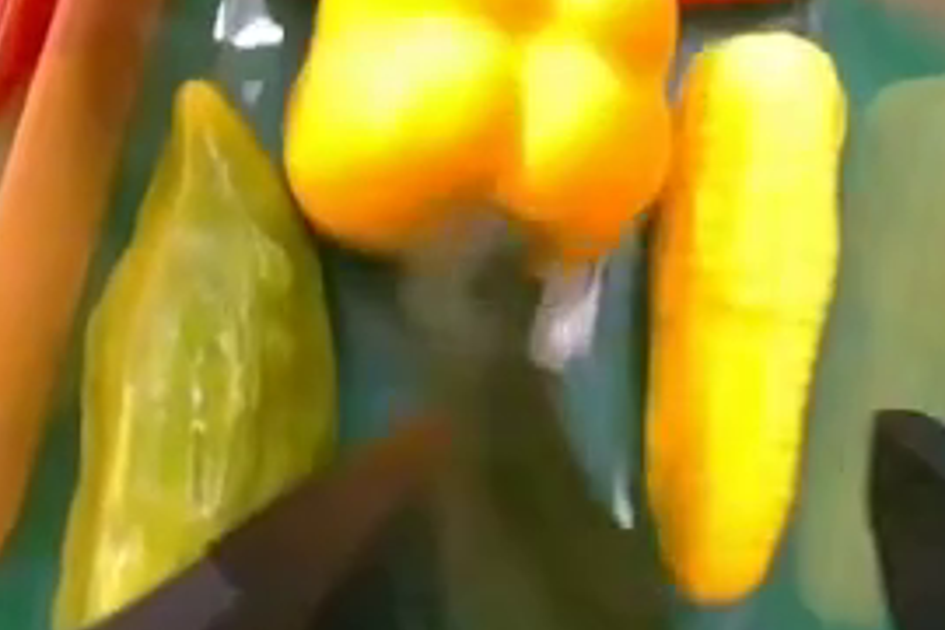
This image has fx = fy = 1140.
If I put my fingers on the right side of the corn cob, from the camera's view, are they between the corn cob and the yellow pepper at (477,54)? Answer: No.
If you cut the photo vertically between the yellow pepper at (477,54) and the corn cob, would the corn cob be on the left-hand piece? Answer: No.
